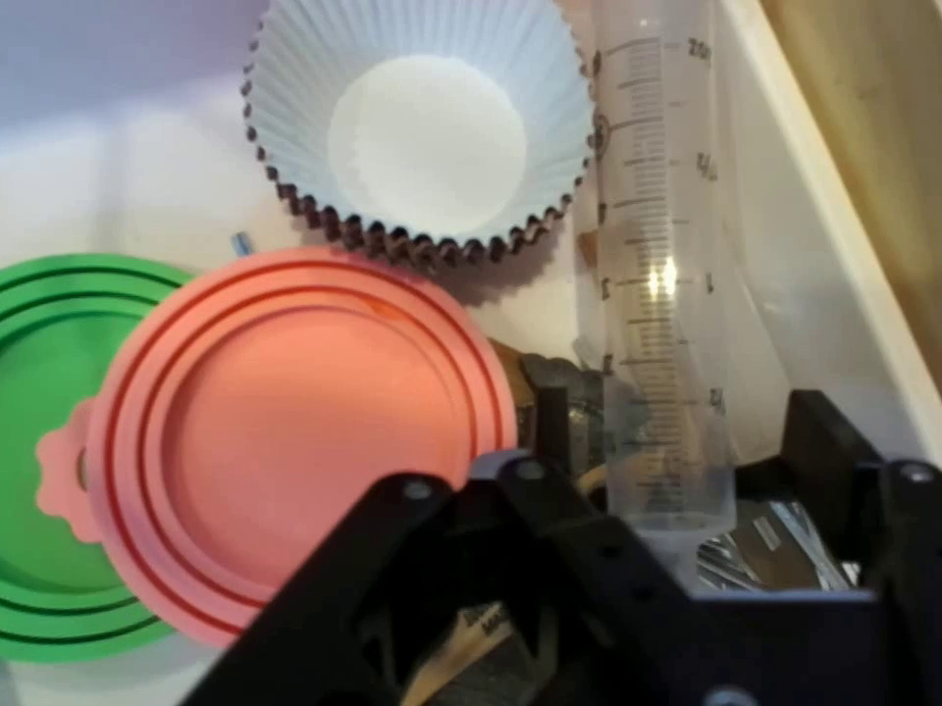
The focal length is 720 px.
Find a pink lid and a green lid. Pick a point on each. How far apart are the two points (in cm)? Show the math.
Pink lid: pixel (316, 432), depth ≈ 16.7 cm
Green lid: pixel (13, 411), depth ≈ 16.4 cm
Gap in the image plane ≈ 6.8 cm
Depth gap = 16.7 - 16.4 = 0.3 cm
Distance = sqrt(gap in the image plane^2 + depth gap^2) = sqrt(6.8^2 + 0.3^2) = 6.8 cm
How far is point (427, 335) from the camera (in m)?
0.17
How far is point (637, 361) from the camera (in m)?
0.16
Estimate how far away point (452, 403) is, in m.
0.17
